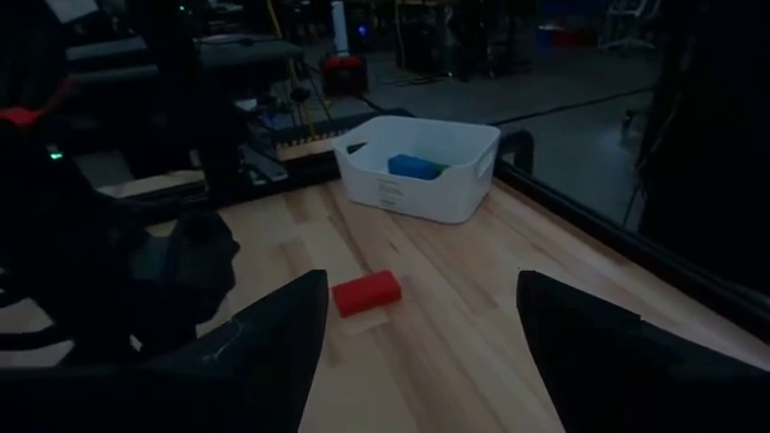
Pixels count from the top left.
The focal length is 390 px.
Which direction should the small blue block at <407, 166> be pushed, toward the camera or away from the camera, so it ends up the same distance from the lens as the red block at <373, 290>?
A: toward the camera
B: away from the camera
A

Once the picture is rotated 180 degrees, which would have the smaller top-origin y pixel value, the small blue block at <407, 166> or the red block at <373, 290>?
A: the small blue block
B: the red block
B

